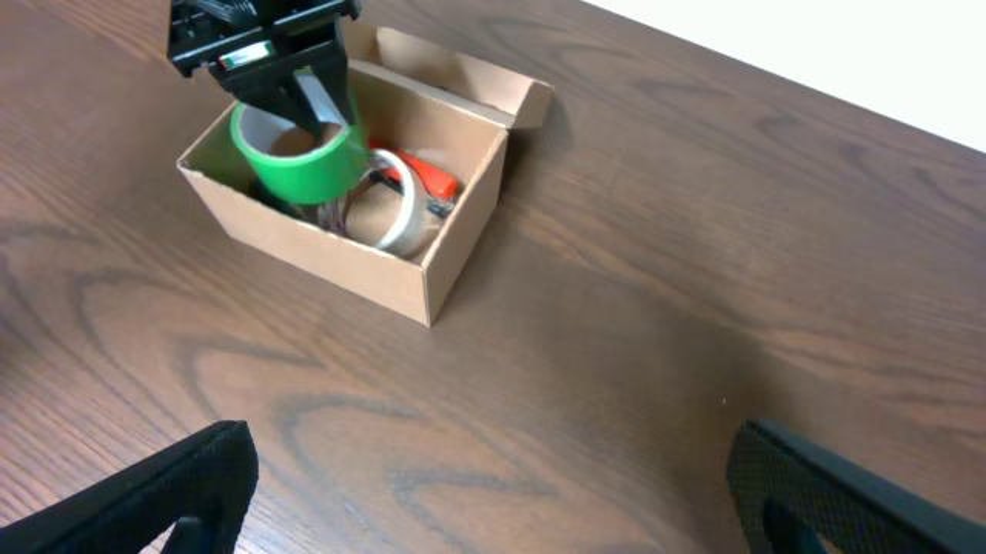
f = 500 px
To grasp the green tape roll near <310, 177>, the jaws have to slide left.
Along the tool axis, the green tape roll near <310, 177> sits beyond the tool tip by 10.0 inches.
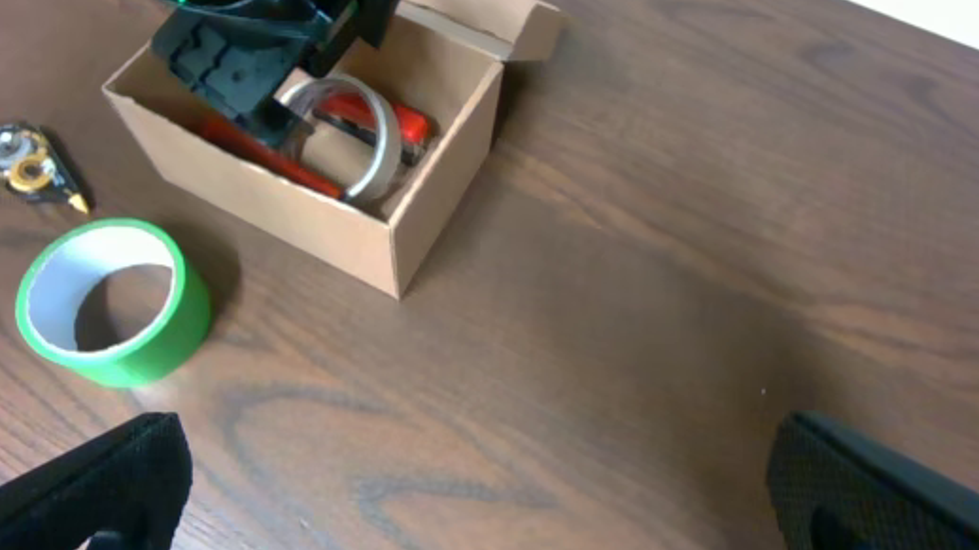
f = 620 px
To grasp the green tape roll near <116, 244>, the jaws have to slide left.
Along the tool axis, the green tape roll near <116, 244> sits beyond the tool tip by 10.4 inches.
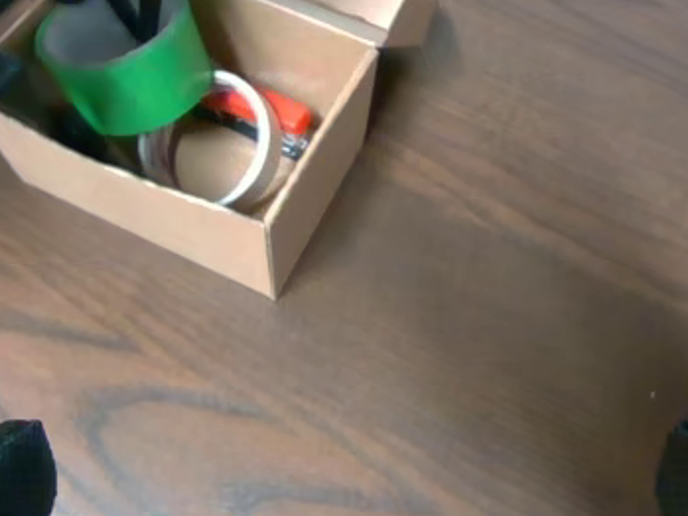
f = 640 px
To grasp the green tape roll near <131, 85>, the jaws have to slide left.
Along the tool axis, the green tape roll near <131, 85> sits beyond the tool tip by 10.5 inches.
